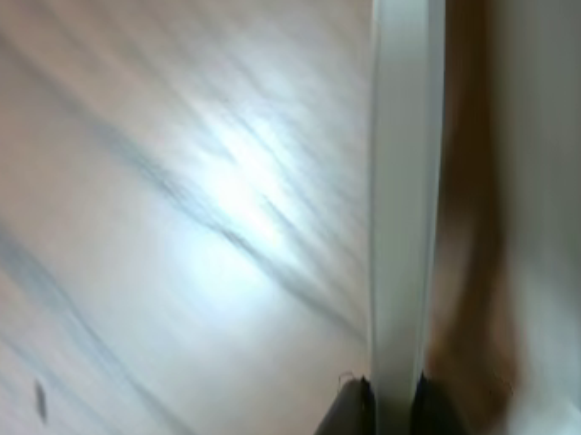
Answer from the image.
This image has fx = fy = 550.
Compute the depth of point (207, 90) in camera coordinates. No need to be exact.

about 12 centimetres

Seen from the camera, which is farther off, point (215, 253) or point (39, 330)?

point (39, 330)

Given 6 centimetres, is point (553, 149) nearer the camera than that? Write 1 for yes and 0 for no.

0

